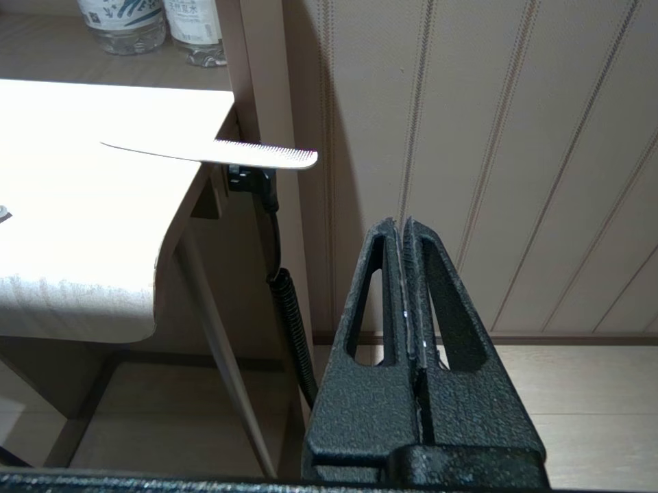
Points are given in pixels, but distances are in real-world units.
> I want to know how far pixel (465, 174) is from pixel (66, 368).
93.8 cm
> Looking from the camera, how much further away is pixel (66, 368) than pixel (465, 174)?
29.2 cm
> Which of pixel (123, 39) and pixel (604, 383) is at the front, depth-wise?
pixel (123, 39)
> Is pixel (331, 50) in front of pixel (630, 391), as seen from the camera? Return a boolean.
true
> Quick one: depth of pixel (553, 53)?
55.1 cm
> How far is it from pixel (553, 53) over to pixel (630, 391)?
91.3 cm
